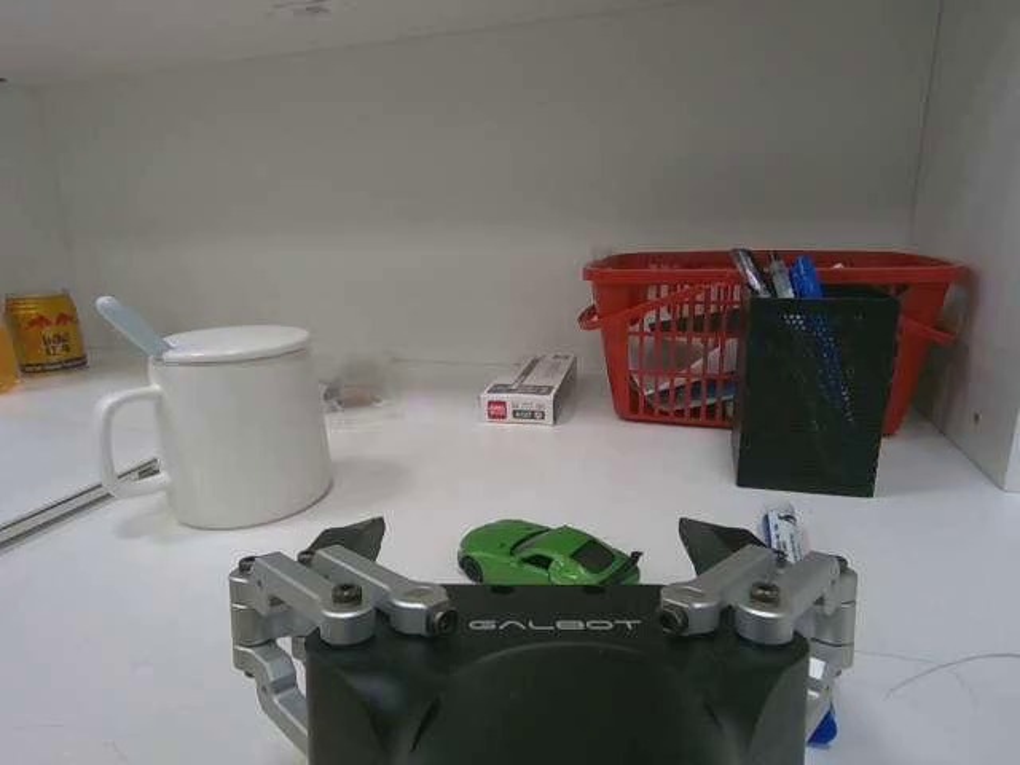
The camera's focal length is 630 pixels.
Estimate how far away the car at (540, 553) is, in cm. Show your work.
Physical size ≈ 7.1 cm
Opposite edges: (458, 553), (623, 553)
Size in pixels = 623 - 458 = 165 px
Depth = focal length * physical size / size in pixels = 630 * 7.1 / 165 = 27.1 cm
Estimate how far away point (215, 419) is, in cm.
31.4
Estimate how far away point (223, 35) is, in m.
0.576
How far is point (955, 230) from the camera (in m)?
0.429
